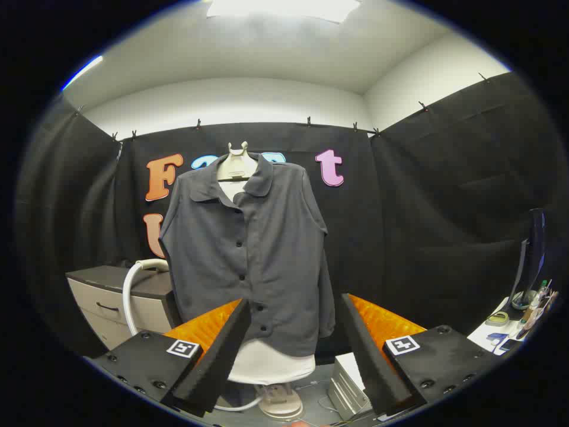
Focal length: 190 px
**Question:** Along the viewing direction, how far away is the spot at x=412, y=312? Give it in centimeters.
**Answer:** Roughly 87cm.

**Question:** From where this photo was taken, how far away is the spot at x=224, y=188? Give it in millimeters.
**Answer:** About 522mm from the camera.

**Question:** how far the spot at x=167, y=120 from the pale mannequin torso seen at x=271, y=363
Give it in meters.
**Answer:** It's about 1.83m.

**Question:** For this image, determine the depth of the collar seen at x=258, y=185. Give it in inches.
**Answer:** Depth: 21in.

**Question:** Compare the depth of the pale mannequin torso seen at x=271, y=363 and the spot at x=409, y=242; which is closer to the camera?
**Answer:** The pale mannequin torso seen at x=271, y=363 is closer.

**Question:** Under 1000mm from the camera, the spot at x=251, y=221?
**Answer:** yes

